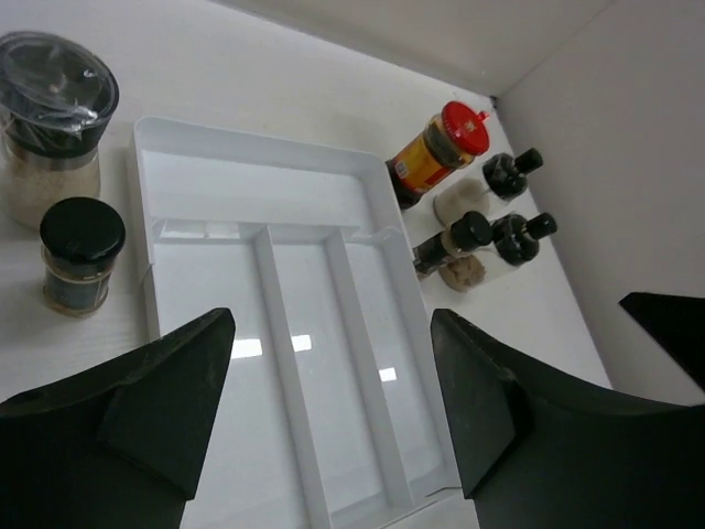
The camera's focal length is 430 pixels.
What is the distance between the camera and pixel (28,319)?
Around 28.9 centimetres.

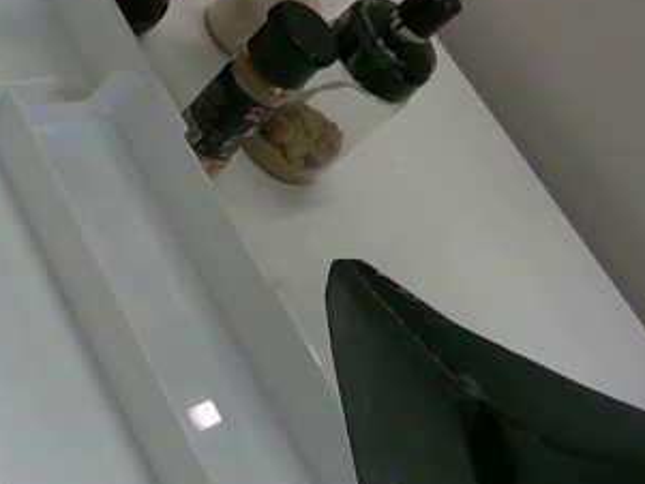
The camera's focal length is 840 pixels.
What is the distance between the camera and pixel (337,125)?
Around 47.7 centimetres.

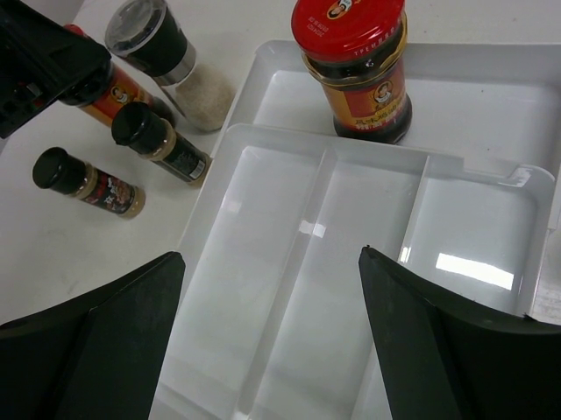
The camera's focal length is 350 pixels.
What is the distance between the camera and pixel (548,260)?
Around 23.9 centimetres.

